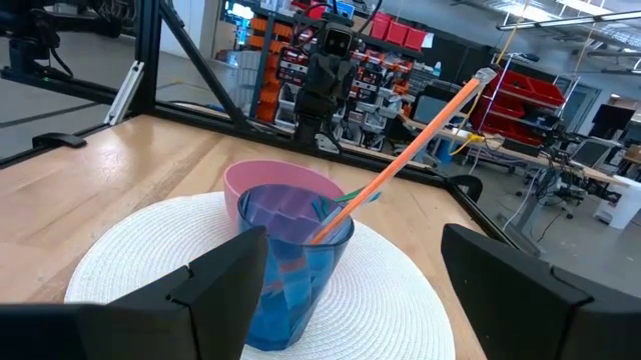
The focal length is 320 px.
- Give the distance from the end effector fingertips to the round pink bowl at 247,174.
- The round pink bowl at 247,174 sits 333 millimeters from the gripper's fingertips.
- Does the cup at 285,208 appear on the right-hand side relative to the gripper?
- no
- Is the cup at 285,208 still farther away than 400 millimeters along the line the tool tip is pointing?
- no
- whats the distance gripper tips -> the thin orange stick at 484,76
- Distance from the claw tips to the thin orange stick at 484,76 is estimated at 198 millimeters.
